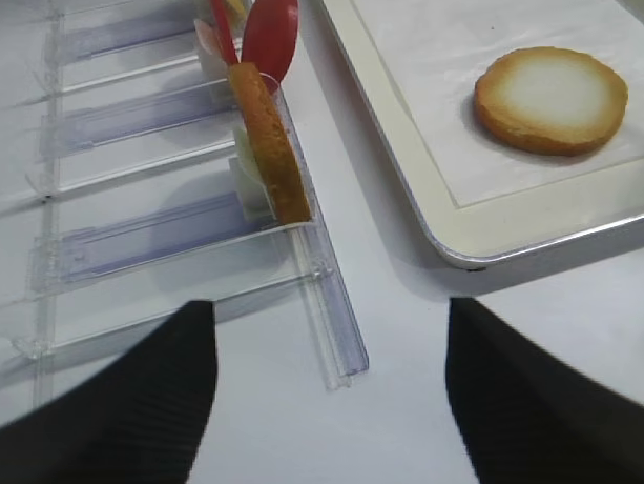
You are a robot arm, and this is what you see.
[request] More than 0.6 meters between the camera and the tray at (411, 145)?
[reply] no
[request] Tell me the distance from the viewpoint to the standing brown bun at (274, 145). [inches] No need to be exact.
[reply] Maybe 10 inches.
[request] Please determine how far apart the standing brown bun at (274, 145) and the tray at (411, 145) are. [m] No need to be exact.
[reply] Just about 0.14 meters.
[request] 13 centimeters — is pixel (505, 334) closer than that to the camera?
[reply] yes
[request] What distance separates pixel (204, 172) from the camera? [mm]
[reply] Around 400 millimeters.
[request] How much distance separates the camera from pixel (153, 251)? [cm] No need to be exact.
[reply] 37 centimeters, roughly.
